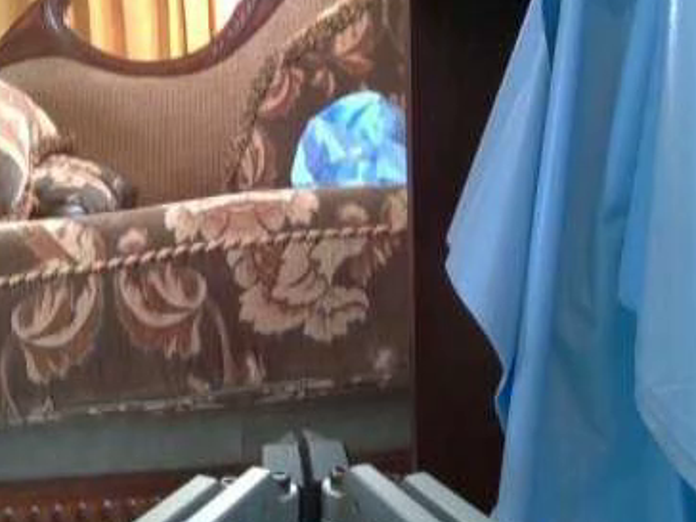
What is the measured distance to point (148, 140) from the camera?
1671mm

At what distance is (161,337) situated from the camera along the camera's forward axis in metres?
0.87

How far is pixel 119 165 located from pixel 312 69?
57.6 centimetres

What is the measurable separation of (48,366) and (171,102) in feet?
3.21

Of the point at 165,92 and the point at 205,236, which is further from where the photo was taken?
the point at 165,92

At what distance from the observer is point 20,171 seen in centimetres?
117.2

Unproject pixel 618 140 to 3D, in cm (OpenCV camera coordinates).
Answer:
(8.9, -3.0, 22.3)

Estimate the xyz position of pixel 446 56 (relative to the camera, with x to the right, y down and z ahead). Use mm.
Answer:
(87, -141, 587)

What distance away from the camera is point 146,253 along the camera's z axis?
2.874 ft

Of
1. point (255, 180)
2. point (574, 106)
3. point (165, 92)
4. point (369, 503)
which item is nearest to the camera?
point (369, 503)

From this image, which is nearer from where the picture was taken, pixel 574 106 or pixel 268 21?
pixel 574 106

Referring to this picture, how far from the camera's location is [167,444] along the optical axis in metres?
0.97

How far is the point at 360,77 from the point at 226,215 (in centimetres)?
69.4

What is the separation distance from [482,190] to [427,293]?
0.38 m

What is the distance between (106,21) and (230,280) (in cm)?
172.4

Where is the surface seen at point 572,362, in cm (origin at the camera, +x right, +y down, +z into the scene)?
(7.9, 2.7, 23.8)

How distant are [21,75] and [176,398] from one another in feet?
3.91

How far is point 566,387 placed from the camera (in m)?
0.24

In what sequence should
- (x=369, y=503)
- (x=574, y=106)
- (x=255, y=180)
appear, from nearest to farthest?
1. (x=369, y=503)
2. (x=574, y=106)
3. (x=255, y=180)

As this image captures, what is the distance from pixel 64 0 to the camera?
5.756ft

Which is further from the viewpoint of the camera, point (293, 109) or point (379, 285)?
point (293, 109)

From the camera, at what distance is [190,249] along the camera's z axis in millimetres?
884

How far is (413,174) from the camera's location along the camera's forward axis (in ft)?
1.99
